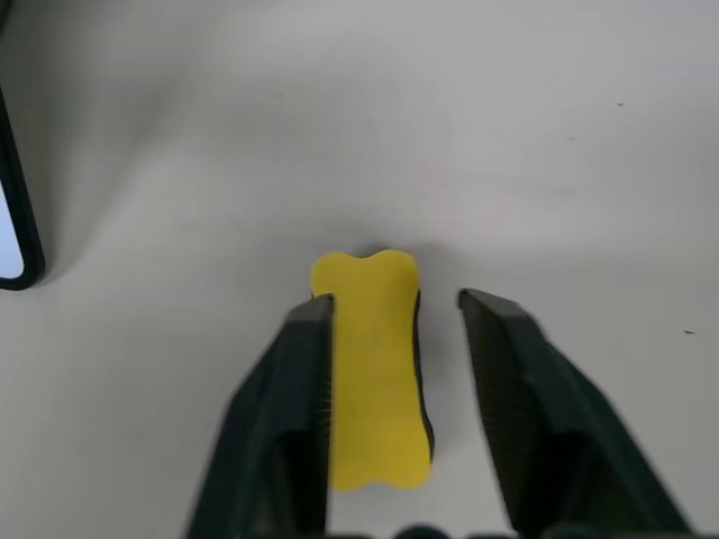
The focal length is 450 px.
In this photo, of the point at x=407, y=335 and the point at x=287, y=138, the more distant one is the point at x=287, y=138.
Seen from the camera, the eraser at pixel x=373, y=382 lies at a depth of 11.1 centimetres.
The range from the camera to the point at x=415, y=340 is 11.6 centimetres.
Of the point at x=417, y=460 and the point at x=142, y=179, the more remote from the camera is the point at x=142, y=179.
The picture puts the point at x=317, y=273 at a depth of 11.8 centimetres.
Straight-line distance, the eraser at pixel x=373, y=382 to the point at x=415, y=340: 1.6 centimetres.
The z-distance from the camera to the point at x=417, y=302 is 11.8 centimetres.
